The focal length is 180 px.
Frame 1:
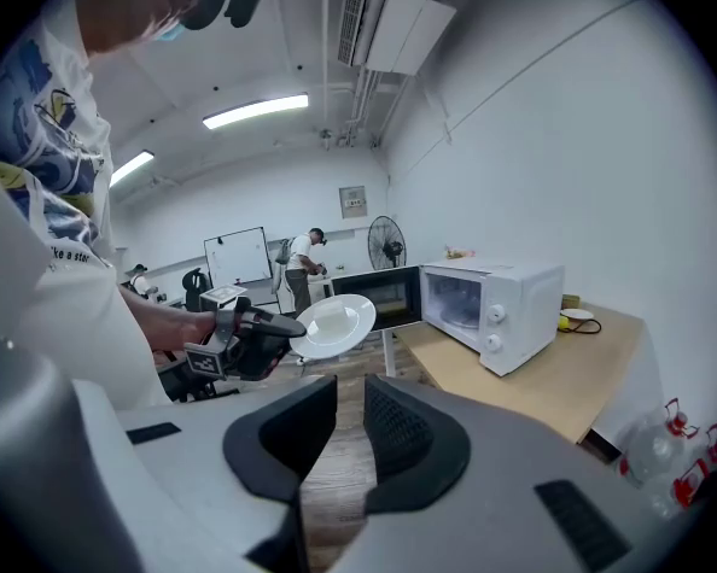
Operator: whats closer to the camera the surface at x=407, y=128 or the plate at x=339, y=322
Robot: The plate at x=339, y=322.
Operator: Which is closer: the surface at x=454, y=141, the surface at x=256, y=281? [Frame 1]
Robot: The surface at x=454, y=141.
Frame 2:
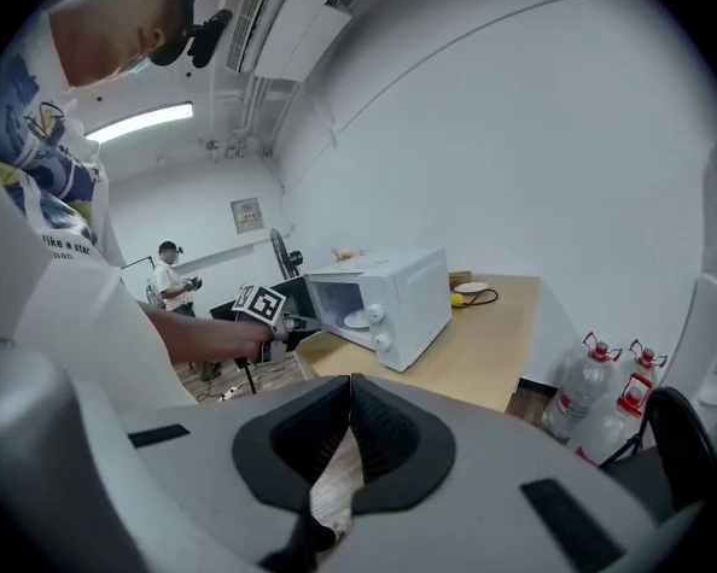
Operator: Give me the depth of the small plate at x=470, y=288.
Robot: Around 0.73 m.
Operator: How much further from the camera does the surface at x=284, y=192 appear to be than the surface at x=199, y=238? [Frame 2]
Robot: Around 0.52 m.
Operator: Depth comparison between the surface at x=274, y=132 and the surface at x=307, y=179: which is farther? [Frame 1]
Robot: The surface at x=307, y=179.
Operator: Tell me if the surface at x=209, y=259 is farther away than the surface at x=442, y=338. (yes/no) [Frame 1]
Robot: Yes.
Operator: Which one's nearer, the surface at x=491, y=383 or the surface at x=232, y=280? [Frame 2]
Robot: The surface at x=491, y=383.
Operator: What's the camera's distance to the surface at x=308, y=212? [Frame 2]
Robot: Around 2.22 m.
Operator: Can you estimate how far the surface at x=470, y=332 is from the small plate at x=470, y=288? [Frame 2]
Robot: Around 0.32 m.
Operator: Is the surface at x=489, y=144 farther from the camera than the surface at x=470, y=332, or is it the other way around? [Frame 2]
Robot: The surface at x=489, y=144.
